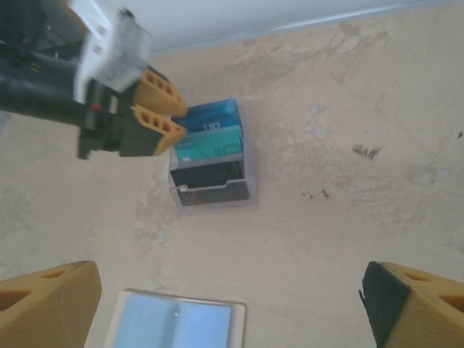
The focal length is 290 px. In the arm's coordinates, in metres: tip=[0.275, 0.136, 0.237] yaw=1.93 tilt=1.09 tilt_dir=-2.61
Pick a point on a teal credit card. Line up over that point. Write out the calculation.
Teal credit card: at (222, 141)
Going straight down, the gripper lands at: (307, 334)
Gap right in the picture ≈ -0.068 m
Gap up in the picture ≈ 0.205 m
Picture right, in the arm's axes = (cos(yaw), sin(yaw)) = (cos(1.93), sin(1.93)) = (-0.352, 0.936)
Picture up, in the arm's axes = (-sin(yaw), cos(yaw)) = (-0.936, -0.352)
Move = gap right · picture right + gap up · picture up = -0.068 · (-0.352, 0.936) + 0.205 · (-0.936, -0.352) = (-0.168, -0.136) m
New position = tip + move = (0.275, 0.136) + (-0.168, -0.136) = (0.107, 0.000) m
Length of the move = √((-0.168)² + (-0.136)²) = 0.216 m
Lined up already (within 0.02 m)? 0.216 ≥ 0.02, so no
